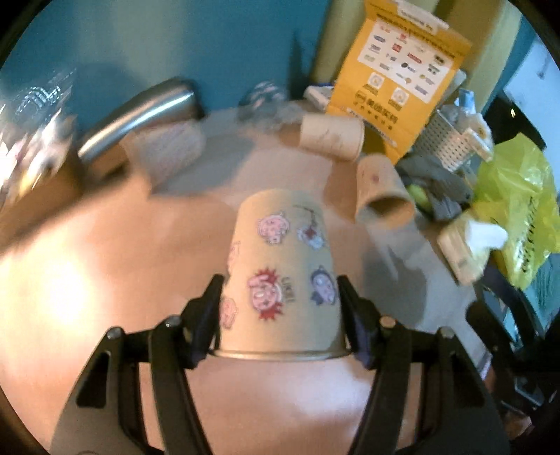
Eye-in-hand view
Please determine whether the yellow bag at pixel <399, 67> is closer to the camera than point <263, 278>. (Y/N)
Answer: N
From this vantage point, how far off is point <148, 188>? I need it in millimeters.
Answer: Approximately 222 mm
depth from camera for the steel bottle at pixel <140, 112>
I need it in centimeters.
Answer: Approximately 19 cm
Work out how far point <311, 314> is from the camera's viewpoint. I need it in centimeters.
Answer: Approximately 7 cm
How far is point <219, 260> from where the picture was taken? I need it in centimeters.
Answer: Approximately 20 cm
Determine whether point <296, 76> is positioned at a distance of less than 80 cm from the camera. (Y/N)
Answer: Y
